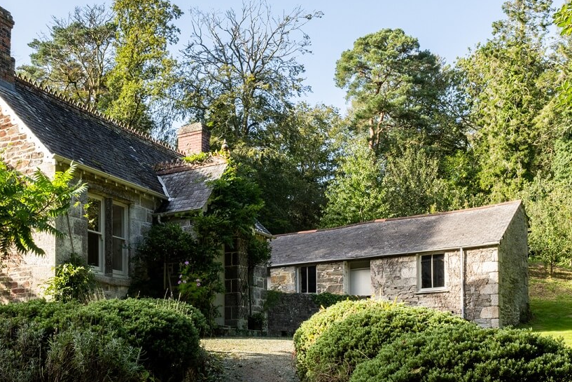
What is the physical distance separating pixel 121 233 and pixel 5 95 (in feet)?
13.7

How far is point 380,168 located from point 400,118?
18.8ft

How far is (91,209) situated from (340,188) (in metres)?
20.4

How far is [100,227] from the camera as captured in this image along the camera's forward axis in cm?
1422

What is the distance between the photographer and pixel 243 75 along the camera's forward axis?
3420 centimetres

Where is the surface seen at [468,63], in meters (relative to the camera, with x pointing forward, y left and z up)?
(42.69, -12.02, 8.42)

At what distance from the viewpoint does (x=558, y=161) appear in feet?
113

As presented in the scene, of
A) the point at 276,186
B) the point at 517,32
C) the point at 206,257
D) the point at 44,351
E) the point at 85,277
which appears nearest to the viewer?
the point at 44,351

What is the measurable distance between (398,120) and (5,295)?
33.1m

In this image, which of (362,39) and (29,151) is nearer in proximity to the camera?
(29,151)

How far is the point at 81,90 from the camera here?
35.7m

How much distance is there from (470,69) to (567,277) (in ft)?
55.5

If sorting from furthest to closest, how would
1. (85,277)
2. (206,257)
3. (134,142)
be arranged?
(134,142) > (206,257) > (85,277)

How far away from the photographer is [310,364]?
30.0 feet

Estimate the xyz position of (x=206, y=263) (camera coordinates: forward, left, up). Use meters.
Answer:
(15.33, 1.98, -1.80)

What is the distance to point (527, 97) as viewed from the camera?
36.5 m

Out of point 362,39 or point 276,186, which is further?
point 362,39

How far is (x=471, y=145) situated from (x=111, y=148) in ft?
102

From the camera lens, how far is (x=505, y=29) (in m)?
42.8

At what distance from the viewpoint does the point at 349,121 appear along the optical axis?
42.9 m

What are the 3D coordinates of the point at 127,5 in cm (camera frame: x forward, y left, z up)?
(3328, 855, 998)

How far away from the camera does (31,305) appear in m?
8.06
